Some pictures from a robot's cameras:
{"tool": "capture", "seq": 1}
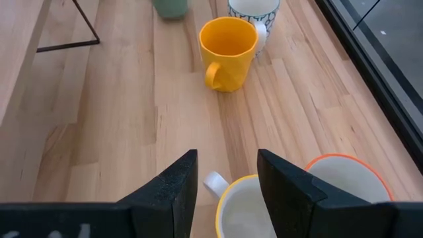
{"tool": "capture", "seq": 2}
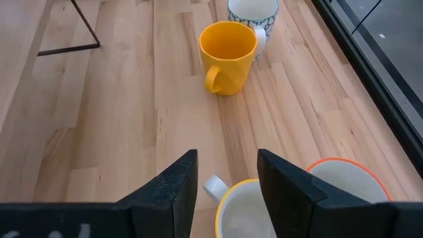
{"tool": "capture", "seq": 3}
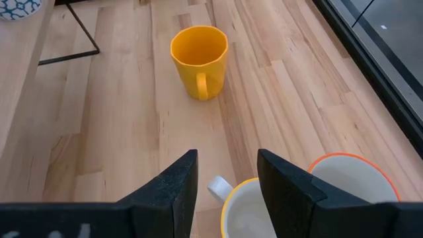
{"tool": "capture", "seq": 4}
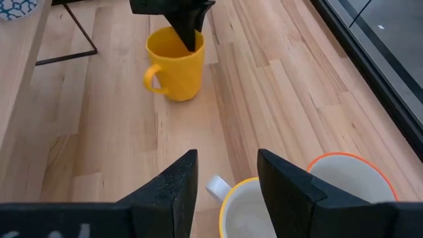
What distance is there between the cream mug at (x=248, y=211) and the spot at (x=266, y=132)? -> ~127 mm
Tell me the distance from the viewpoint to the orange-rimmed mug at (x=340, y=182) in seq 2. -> ~231 mm
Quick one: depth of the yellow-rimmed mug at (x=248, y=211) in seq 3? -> ~294 mm
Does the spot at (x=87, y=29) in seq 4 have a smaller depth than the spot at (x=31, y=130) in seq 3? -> no
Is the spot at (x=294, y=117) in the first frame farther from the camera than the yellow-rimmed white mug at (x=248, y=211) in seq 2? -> yes
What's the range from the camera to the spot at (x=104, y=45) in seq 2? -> ~472 mm
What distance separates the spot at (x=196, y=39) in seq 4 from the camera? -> ~343 mm
